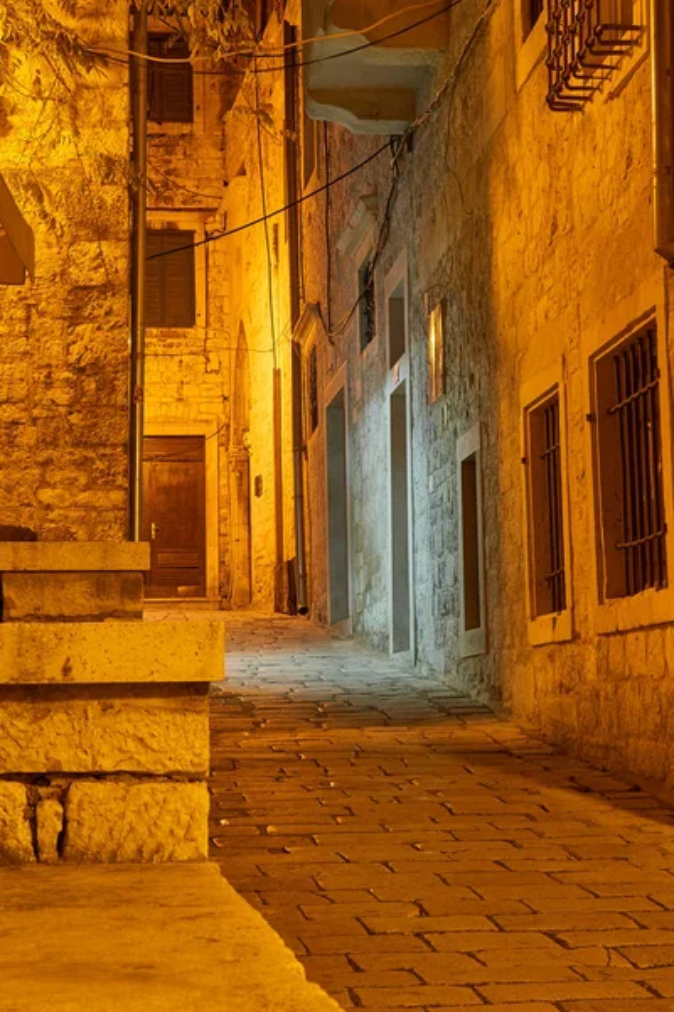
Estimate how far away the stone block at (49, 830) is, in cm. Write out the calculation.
Endpoints: (49, 797), (49, 863)
Physical size ≈ 19.8 cm
Apparent size = 863 − 797 = 66 px
Focal length ≈ 1530 px
Distance from the camera = focal length × physical size ÷ apparent size = 1530 × 19.8 ÷ 66 = 459.0 cm
